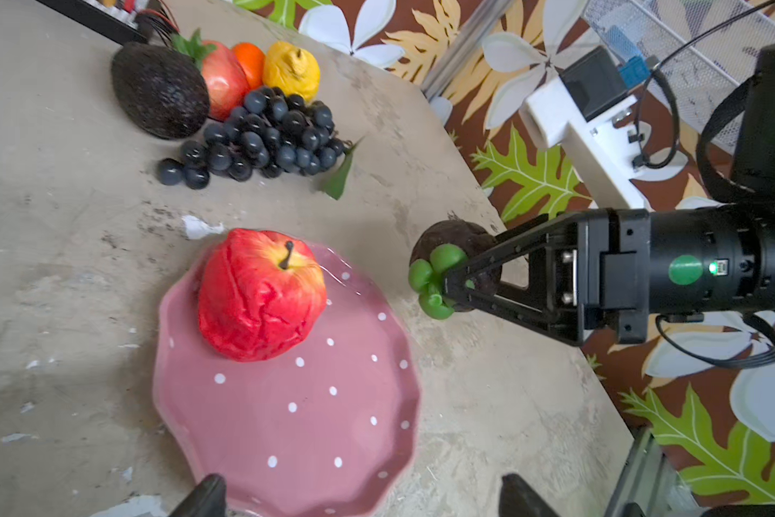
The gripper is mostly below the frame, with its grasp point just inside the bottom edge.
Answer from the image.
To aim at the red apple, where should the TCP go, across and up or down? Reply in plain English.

0.053 metres left and 0.002 metres up, then it's aligned.

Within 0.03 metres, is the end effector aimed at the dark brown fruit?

no

